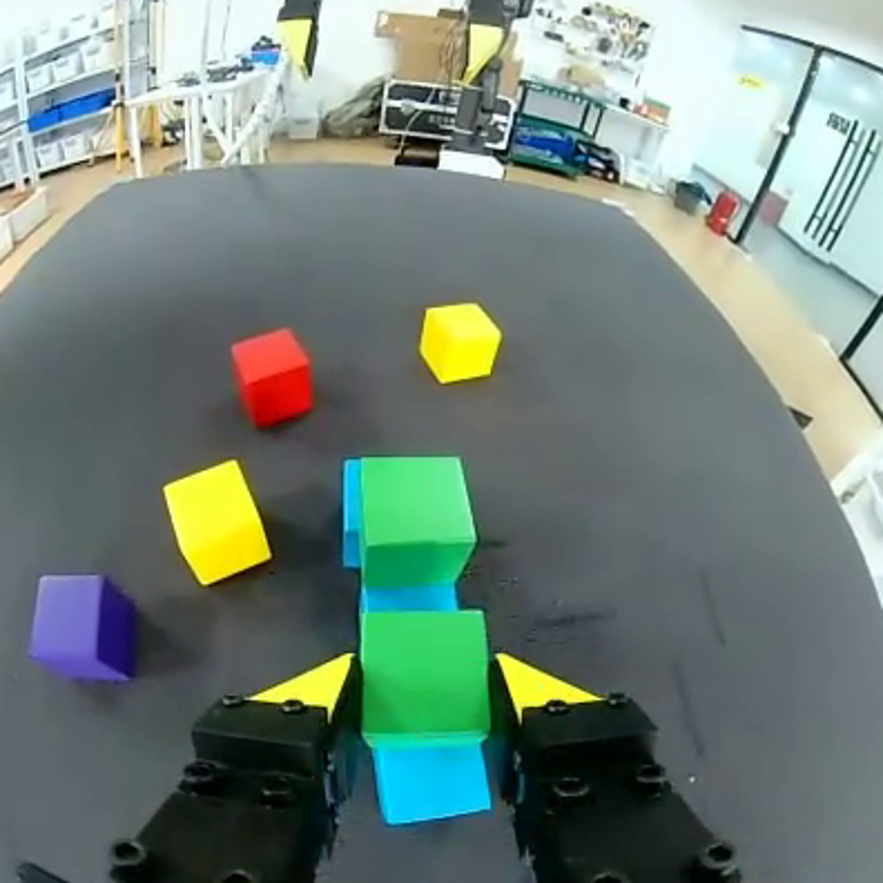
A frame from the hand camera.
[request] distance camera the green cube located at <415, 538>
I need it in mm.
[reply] I'd estimate 125 mm.
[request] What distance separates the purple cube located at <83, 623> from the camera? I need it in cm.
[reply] 11.6 cm or so.
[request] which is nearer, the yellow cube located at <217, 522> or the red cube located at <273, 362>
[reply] The yellow cube, it seems.
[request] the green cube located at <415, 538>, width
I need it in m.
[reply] roughly 0.031 m
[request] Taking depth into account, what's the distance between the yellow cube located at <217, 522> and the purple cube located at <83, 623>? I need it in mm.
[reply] Approximately 60 mm.
